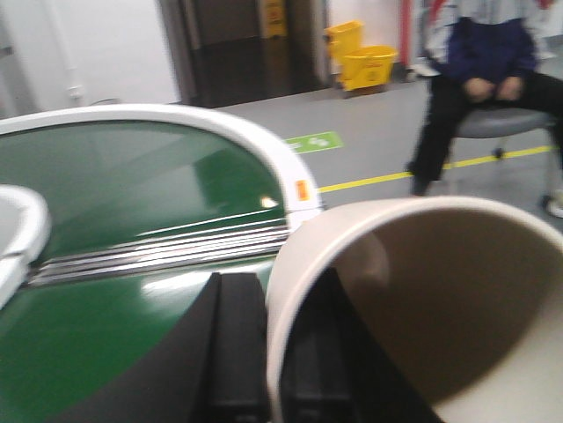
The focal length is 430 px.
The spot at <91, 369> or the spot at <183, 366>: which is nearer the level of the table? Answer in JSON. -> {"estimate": "spot at <91, 369>"}
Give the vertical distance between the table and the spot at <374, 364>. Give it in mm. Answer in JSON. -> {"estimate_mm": 419}
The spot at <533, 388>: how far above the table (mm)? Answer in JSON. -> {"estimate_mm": 372}
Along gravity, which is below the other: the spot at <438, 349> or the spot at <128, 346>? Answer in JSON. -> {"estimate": "spot at <128, 346>"}
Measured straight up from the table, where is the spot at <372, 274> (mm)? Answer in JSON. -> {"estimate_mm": 369}
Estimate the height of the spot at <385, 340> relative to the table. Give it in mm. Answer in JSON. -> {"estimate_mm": 349}
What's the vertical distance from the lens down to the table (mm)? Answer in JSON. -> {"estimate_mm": 486}
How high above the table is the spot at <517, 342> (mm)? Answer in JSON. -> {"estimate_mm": 374}
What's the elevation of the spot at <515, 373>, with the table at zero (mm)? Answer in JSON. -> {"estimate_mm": 370}
